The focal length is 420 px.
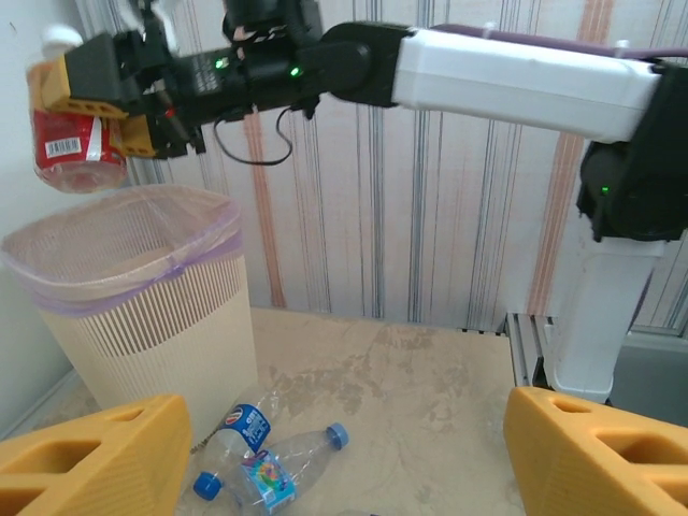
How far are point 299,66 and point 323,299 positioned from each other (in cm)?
61.6

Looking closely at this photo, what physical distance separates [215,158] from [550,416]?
80.5 cm

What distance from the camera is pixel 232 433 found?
1.744ft

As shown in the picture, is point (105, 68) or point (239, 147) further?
point (239, 147)

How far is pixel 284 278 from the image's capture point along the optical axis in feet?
2.948

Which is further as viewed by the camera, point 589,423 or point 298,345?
point 298,345

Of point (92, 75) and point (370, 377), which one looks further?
point (370, 377)

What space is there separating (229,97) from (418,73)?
0.153m

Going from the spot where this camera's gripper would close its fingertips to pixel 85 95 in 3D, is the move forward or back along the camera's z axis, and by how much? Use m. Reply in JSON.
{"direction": "forward", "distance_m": 0.208}

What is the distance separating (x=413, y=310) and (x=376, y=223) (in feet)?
0.666

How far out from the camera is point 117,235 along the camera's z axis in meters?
0.625

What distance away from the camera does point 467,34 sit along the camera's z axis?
1.047 feet

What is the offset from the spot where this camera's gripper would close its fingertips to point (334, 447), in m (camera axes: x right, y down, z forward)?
(-0.007, 0.223, 0.464)

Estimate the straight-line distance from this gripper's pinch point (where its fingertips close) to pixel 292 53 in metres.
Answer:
0.315

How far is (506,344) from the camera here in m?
0.726

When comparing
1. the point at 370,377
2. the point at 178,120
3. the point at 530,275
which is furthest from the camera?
the point at 530,275

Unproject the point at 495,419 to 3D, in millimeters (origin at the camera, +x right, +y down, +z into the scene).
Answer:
(222, 235, 594)

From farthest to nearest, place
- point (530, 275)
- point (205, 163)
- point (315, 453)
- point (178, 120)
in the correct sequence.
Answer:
1. point (205, 163)
2. point (530, 275)
3. point (315, 453)
4. point (178, 120)

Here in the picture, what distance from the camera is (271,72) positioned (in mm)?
338

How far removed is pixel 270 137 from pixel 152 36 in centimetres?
42.7

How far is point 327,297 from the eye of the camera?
0.894 m

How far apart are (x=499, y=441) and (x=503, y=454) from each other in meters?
0.020

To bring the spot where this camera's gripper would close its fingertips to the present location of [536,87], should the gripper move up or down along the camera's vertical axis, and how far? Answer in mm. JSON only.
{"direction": "up", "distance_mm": 157}

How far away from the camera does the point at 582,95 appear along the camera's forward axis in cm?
29.9

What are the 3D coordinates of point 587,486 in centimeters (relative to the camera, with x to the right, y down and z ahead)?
(3.8, 3.6, 6.4)

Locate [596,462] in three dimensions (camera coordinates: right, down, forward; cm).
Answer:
(3.8, 3.1, 6.1)

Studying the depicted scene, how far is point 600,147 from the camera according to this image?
35.4 centimetres
